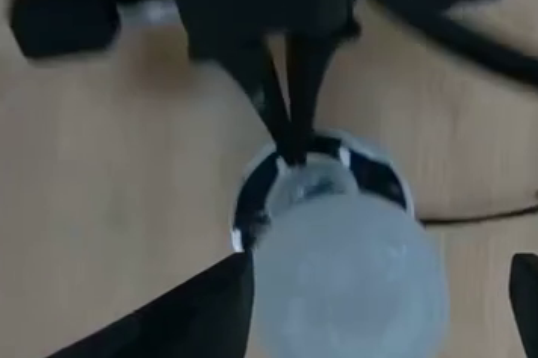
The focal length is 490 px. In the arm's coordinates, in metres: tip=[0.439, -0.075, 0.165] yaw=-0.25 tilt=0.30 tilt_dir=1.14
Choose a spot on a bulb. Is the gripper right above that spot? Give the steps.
Bulb: at (351, 283)
Where the gripper would land: (369, 250)
Gap right in the picture ~ -0.004 m
Gap up in the picture ~ -0.009 m
Picture right, in the arm's axes = (cos(yaw), sin(yaw)) = (cos(-0.25), sin(-0.25)) = (0.969, -0.247)
Picture up, in the arm's axes = (-sin(yaw), cos(yaw)) = (0.247, 0.969)
Move = gap right * picture right + gap up * picture up = -0.004 * (0.969, -0.247) + (-0.009) * (0.247, 0.969) = (-0.006, -0.008) m
Goal = tip + move = (0.439, -0.075) + (-0.006, -0.008) = (0.433, -0.083) m
Length of the move = sqrt((-0.006)**2 + (-0.008)**2) = 0.010 m
Lined up (within 0.02 m)? 0.010 < 0.02, so yes
